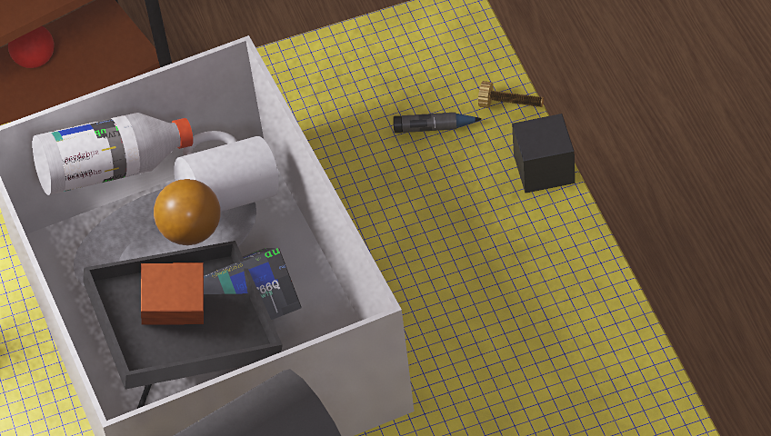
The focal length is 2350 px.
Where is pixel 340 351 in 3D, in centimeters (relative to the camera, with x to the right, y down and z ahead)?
(-4.3, 12.6, 222.7)

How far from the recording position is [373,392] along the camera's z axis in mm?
2299

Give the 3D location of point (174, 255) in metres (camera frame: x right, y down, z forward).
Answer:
(-0.210, 0.037, 2.336)

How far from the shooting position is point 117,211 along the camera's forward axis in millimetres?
2513

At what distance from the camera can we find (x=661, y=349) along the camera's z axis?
2375 mm

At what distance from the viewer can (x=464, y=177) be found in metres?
2.538

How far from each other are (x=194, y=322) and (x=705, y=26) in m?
1.690

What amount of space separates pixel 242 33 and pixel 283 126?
4.692 ft

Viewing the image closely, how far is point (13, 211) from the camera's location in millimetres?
2334

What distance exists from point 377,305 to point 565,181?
0.318 m

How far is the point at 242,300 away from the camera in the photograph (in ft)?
7.637

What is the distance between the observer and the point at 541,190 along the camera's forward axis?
2518mm

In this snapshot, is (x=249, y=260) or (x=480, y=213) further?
(x=480, y=213)

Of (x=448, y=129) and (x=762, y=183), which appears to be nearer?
(x=448, y=129)

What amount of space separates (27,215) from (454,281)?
1.517 ft

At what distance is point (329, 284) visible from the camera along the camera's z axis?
2.456 metres

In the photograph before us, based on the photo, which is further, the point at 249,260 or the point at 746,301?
the point at 746,301
